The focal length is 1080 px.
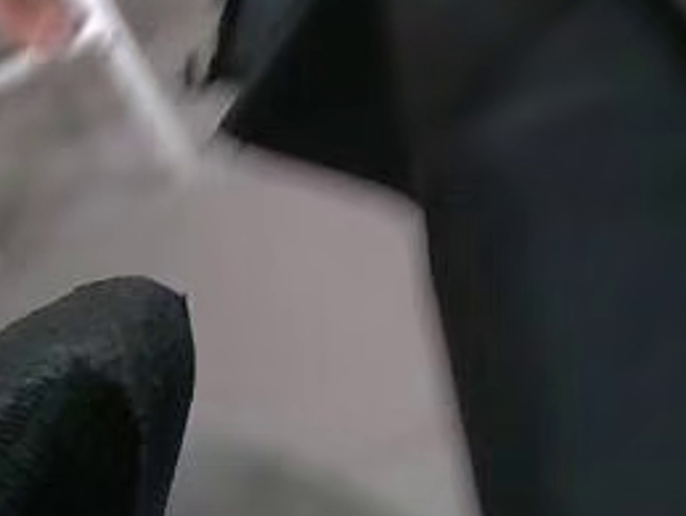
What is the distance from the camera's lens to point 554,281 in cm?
25.0

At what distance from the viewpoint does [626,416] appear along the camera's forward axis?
21.2 centimetres

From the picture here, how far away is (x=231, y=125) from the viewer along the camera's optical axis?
557mm

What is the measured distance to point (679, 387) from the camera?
0.692ft

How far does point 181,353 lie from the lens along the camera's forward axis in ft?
0.334

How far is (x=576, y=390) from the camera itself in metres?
0.224

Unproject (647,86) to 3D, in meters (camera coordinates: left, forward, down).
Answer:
(-0.082, 0.280, -0.046)

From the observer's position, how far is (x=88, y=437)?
8.1 cm

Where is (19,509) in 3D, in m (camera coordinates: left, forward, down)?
(0.021, 0.073, 0.016)

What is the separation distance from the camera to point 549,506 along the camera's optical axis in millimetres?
206

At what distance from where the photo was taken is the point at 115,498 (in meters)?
0.086

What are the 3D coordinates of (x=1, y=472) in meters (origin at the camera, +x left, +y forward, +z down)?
(0.022, 0.072, 0.014)
